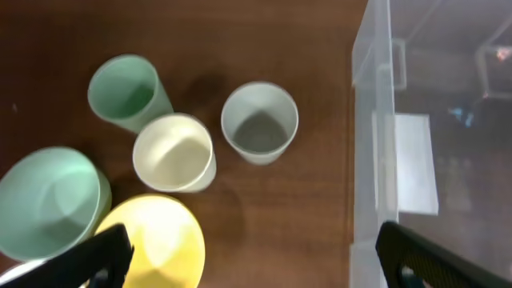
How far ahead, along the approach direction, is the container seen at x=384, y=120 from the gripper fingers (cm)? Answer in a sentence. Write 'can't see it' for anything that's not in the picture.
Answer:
Depth-wise, along the approach, the container seen at x=384, y=120 lies in front of the fingers by 12.2 centimeters.
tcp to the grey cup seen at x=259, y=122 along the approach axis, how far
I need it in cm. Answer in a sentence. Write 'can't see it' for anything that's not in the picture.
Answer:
For the fingertips to be even with the grey cup seen at x=259, y=122, the arm must advance 24.6 centimeters.
